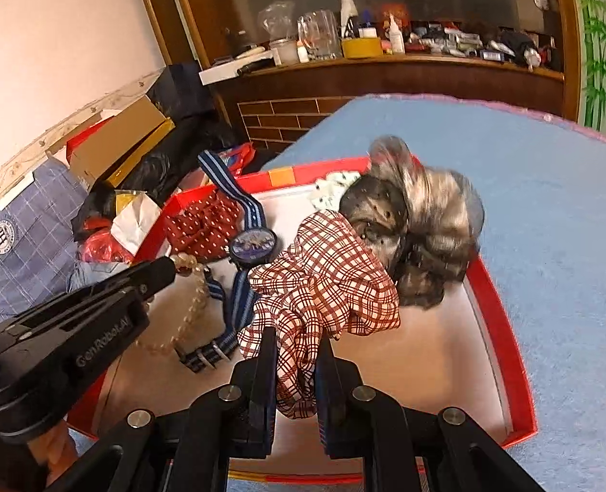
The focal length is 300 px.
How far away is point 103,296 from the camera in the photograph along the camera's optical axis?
4.15 inches

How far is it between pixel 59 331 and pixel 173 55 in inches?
56.27

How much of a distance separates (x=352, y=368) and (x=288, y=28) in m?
1.168

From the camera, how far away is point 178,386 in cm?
16.2

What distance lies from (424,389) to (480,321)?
57 millimetres

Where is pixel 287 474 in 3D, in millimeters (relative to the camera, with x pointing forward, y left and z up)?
(115, 6, -113)

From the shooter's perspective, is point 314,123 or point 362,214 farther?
point 314,123

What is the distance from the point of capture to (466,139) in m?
0.353

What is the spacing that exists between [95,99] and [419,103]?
1.383 metres

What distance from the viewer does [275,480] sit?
9.5cm

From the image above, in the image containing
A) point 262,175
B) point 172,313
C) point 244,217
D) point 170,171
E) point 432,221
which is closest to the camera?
point 432,221

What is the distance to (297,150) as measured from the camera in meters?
0.419

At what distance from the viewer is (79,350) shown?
0.227 feet

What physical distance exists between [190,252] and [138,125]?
836 mm

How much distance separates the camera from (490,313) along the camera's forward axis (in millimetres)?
146

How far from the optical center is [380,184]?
14.2cm

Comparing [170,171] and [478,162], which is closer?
[478,162]

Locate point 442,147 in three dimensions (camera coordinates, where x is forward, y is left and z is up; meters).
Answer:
(0.345, -0.184, 0.131)

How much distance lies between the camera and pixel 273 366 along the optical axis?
0.089 metres

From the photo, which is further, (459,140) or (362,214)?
(459,140)

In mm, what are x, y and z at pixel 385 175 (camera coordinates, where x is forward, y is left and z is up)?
(143, -42, 36)

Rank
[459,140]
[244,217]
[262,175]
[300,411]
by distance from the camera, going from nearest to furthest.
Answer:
[300,411] → [244,217] → [262,175] → [459,140]

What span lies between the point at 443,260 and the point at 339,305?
70 mm
